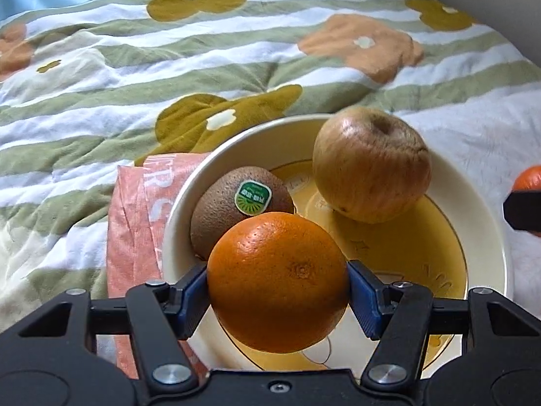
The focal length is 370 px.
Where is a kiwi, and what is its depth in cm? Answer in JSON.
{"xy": [234, 206], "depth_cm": 19.2}
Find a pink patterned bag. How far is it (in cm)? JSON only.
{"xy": [136, 238], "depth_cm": 21.2}
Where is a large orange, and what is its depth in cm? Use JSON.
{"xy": [278, 282], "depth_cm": 11.7}
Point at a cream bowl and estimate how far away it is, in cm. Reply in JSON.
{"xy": [491, 233], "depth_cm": 19.9}
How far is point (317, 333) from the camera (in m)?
0.12
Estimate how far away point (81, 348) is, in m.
0.07
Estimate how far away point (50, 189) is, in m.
0.49
